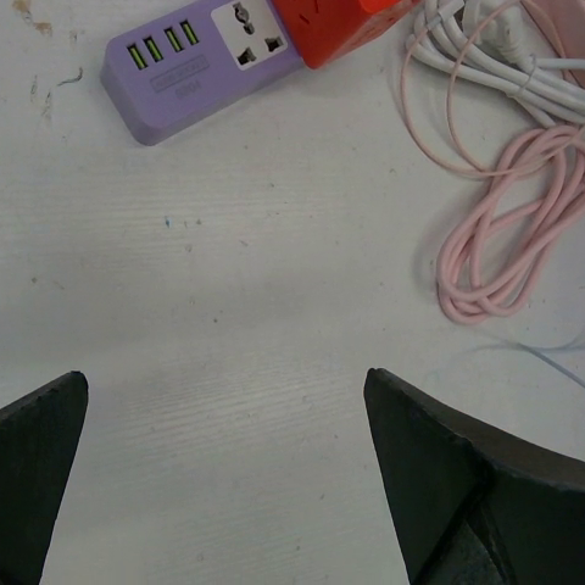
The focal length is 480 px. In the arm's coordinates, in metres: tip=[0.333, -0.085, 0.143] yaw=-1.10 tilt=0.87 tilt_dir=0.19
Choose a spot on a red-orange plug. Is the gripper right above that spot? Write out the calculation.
Red-orange plug: pixel (336, 24)
Spot straight below the gripper: (162, 335)
Error right in the picture ≈ 0.072 m
Error up in the picture ≈ 0.154 m
Picture right, in the arm's axes = (cos(yaw), sin(yaw)) = (cos(-1.10), sin(-1.10)) = (0.454, -0.891)
Picture up, in the arm's axes = (-sin(yaw), cos(yaw)) = (0.891, 0.454)
Move = error right × picture right + error up × picture up = 0.072 × (0.454, -0.891) + 0.154 × (0.891, 0.454) = (0.170, 0.006) m
Goal = tip + move = (0.333, -0.085) + (0.170, 0.006) = (0.503, -0.079) m
Length of the move = √(0.170² + 0.006²) = 0.170 m
Lined up (within 0.02 m)? 0.170 ≥ 0.02, so no
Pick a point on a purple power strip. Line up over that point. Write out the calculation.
Purple power strip: pixel (190, 61)
Spot straight below the gripper: (162, 335)
Error right in the picture ≈ 0.008 m
Error up in the picture ≈ 0.142 m
Picture right, in the arm's axes = (cos(yaw), sin(yaw)) = (cos(-1.10), sin(-1.10)) = (0.454, -0.891)
Picture up, in the arm's axes = (-sin(yaw), cos(yaw)) = (0.891, 0.454)
Move = error right × picture right + error up × picture up = 0.008 × (0.454, -0.891) + 0.142 × (0.891, 0.454) = (0.130, 0.057) m
Goal = tip + move = (0.333, -0.085) + (0.130, 0.057) = (0.463, -0.028) m
Length of the move = √(0.130² + 0.057²) = 0.142 m
Already lined up (within 0.02 m)? 0.142 ≥ 0.02, so no
